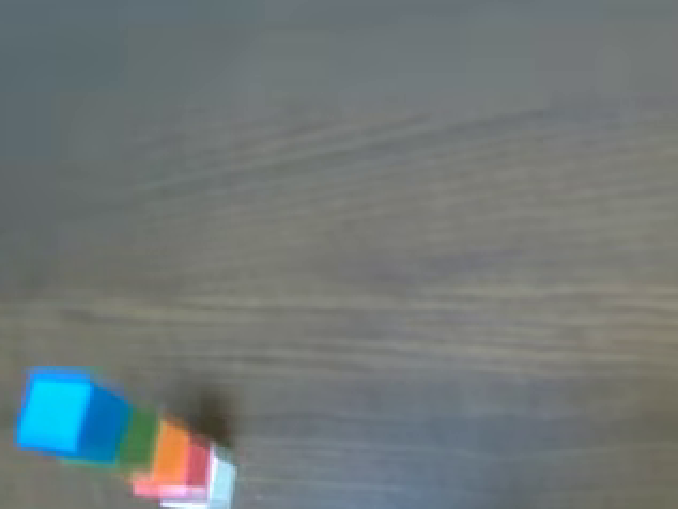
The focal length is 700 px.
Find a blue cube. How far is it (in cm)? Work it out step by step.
Location: (78, 415)
Edges: (24, 403), (126, 426)
Size in pixels = sqrt((126 - 24)**2 + (426 - 403)**2) = 105 px
True size ~ 3.8 cm
Depth = focal length * true size / size in pixels = 700 * 3.8 / 105 = 25.3 cm
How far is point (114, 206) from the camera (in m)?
0.458
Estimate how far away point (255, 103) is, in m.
0.467
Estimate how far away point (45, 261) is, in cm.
45.2
